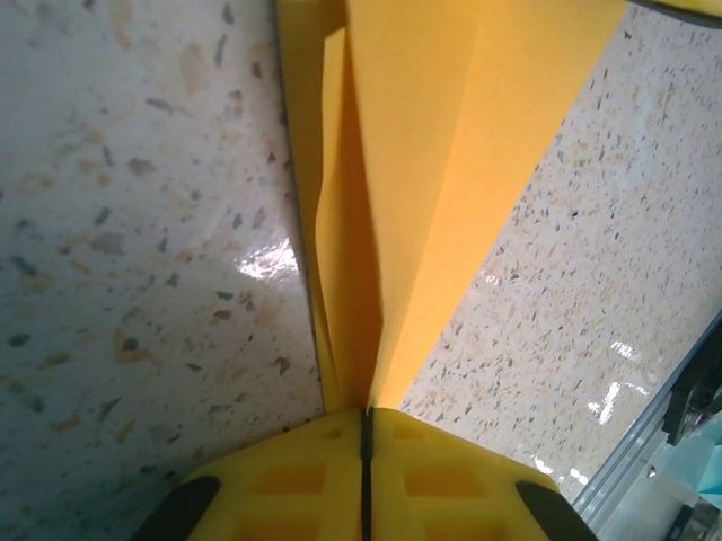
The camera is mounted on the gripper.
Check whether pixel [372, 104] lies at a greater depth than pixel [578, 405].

No

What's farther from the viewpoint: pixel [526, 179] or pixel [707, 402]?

Pixel [707, 402]

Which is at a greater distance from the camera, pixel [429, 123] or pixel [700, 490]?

Pixel [700, 490]

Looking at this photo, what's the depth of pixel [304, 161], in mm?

63 millimetres

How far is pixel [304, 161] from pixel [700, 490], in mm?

894 millimetres

